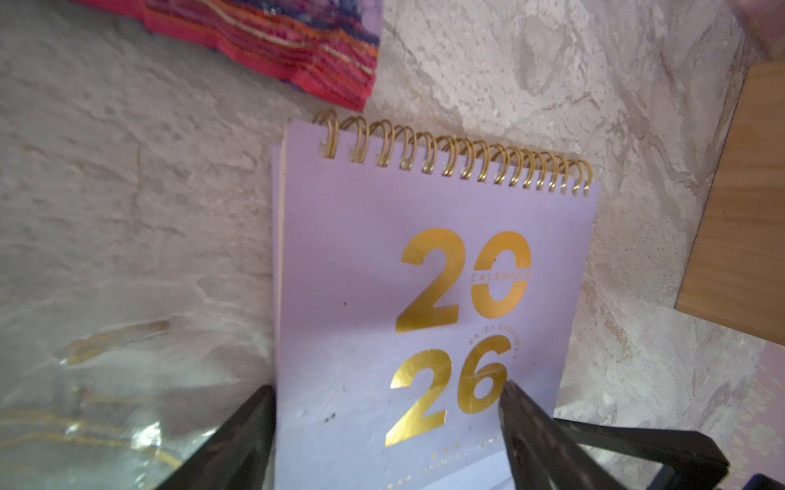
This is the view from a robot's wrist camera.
> Should the TCP slide left or right to align with the spiral binding? Answer in JSON.
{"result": "right"}
> How far in the gripper's pointing direction does the spiral binding lie beyond the fingertips? (in inches) Answer in JSON.
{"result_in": 2.9}
